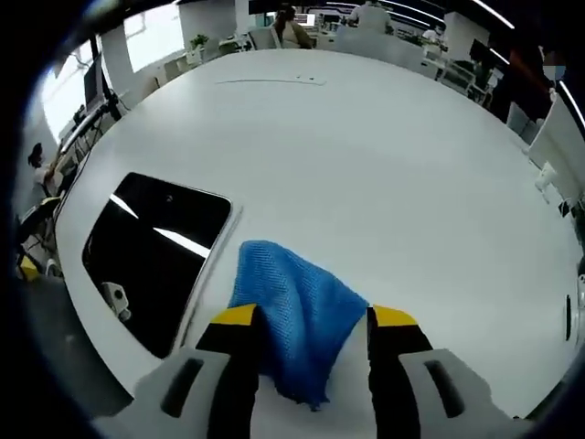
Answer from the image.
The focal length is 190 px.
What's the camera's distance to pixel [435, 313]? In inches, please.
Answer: Looks like 4.6 inches.
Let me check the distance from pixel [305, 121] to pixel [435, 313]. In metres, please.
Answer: Close to 0.267 metres.
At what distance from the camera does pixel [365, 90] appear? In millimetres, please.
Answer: Estimated at 328 millimetres.
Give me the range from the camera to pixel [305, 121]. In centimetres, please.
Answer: 23.9 centimetres from the camera.
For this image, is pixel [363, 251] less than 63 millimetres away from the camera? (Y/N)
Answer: N
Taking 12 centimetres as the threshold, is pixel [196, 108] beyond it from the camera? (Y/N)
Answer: Y
